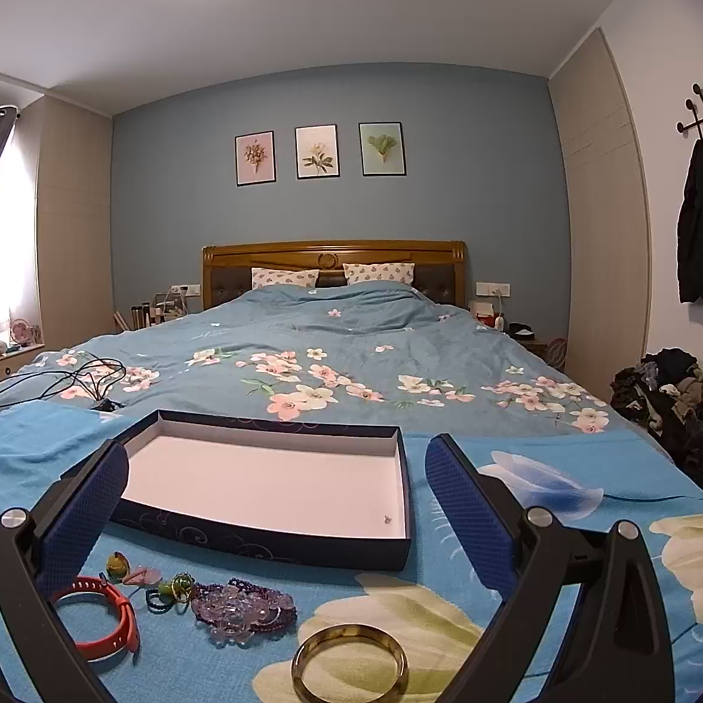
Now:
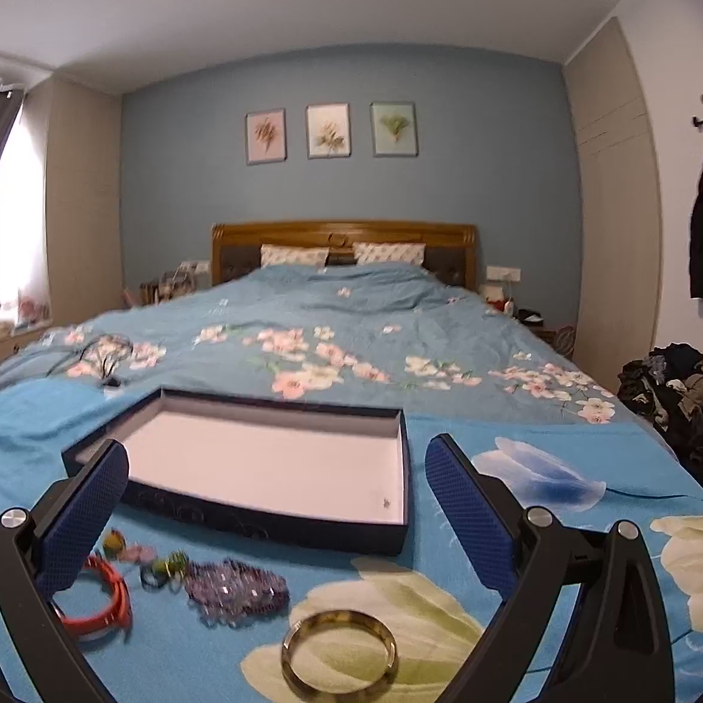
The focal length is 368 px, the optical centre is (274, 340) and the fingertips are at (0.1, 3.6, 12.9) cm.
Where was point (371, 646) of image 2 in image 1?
[380, 659]
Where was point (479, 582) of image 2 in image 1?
[480, 585]
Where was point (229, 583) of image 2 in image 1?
[236, 603]
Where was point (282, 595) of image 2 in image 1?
[289, 612]
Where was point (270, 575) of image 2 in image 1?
[277, 594]
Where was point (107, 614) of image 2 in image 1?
[115, 637]
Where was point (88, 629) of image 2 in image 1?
[96, 653]
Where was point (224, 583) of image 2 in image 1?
[231, 603]
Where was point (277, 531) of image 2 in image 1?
[281, 550]
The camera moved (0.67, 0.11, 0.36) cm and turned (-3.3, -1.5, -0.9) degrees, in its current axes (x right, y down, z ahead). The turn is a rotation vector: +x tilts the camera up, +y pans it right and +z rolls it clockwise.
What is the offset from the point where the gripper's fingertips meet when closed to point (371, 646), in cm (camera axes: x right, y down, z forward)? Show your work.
In image 1: (380, 659)
Lens distortion: too large to triangulate
Depth by eye ~ 14.4 cm
Right of the camera ~ 5.3 cm
Down from the camera ~ 16.8 cm
Offset = (right, down, depth) - fingertips = (5.3, 16.8, 14.4) - (0.1, 3.6, 12.9) = (5.2, 13.2, 1.5) cm
If I closed now, would that point be between the fingertips? no
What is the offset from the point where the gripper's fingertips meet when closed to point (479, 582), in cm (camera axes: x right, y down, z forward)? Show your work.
In image 1: (480, 585)
Lens distortion: too large to triangulate
Depth by eye ~ 17.3 cm
Right of the camera ~ 13.4 cm
Down from the camera ~ 15.8 cm
Offset = (right, down, depth) - fingertips = (13.4, 15.8, 17.3) - (0.1, 3.6, 12.9) = (13.3, 12.2, 4.4) cm
If I closed now, would that point be between the fingertips? no
